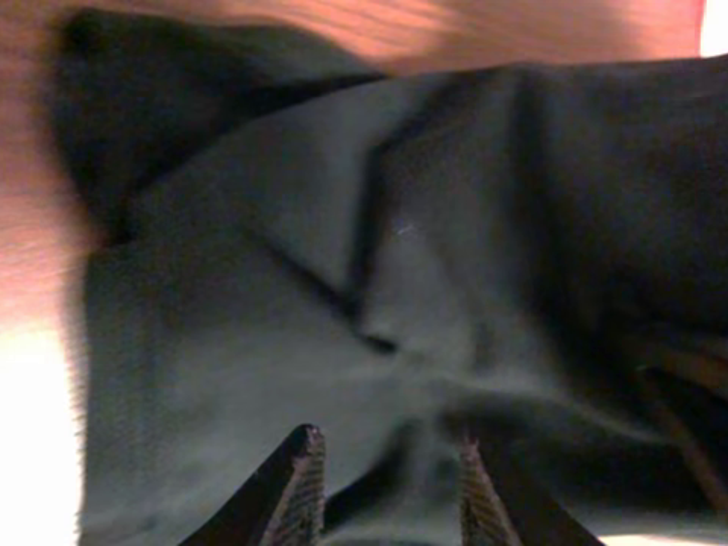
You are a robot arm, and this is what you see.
Work out how far point (105, 443) is from point (270, 240). Answer in m. Answer in a sentence.
Answer: I'd say 0.09 m.
Please report the distance between the lens and point (296, 278). Answer in m. Tell me briefly.
Answer: 0.19 m from the camera.
So how far away from us is point (105, 443) in this picture? Answer in m. Tell me briefly.
Answer: Maybe 0.17 m.
How much extra distance from the camera does point (539, 285) have compared with point (38, 346)? Answer in m. Tell me briefly.
Answer: Around 0.05 m deeper.
Give me the depth of point (564, 225). Answer in m. Tell me briefly.
Answer: 0.21 m.
quick q: point (5, 122) under 0.063 m from the cam? (yes/no)
Answer: no
dist point (38, 346) to point (564, 225)? Answer in m. Answer in a sentence.
Answer: That's roughly 0.20 m.
